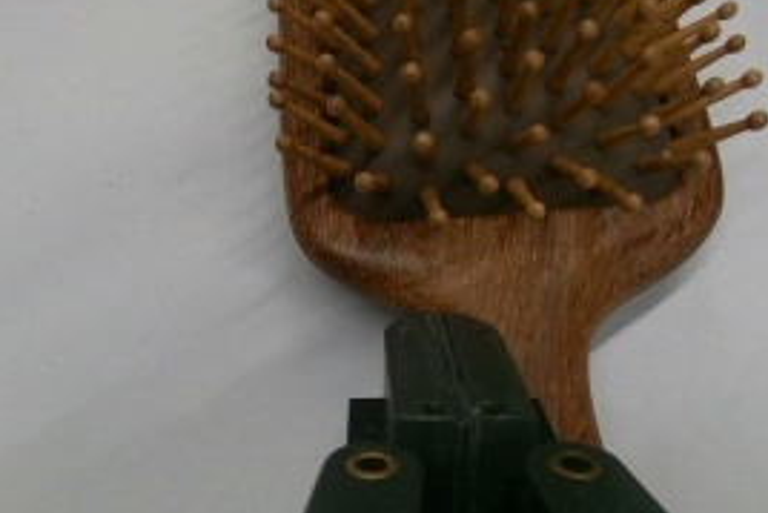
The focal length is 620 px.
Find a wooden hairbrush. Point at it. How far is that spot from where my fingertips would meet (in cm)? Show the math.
Where the fingertips would meet: pixel (426, 371), depth ≈ 11.4 cm
Wooden hairbrush: pixel (497, 141), depth ≈ 9.6 cm
Forward = object depth - fingertip depth = 9.6 - 11.4 = -1.8 cm
Right of the fingertips ≈ 1.0 cm
Down from the fingertips ≈ -3.6 cm
Total distance = √(forward² + right² + down²) = √((-1.8)² + 1.0² + (-3.6)²) = 4.1 cm
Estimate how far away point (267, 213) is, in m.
0.130
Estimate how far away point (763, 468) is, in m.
0.109
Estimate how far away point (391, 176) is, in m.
0.096
